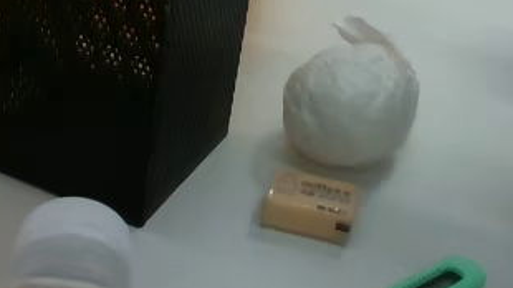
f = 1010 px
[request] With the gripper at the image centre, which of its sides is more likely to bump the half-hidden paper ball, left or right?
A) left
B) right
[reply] B
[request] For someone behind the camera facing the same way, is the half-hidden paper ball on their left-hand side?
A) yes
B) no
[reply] B
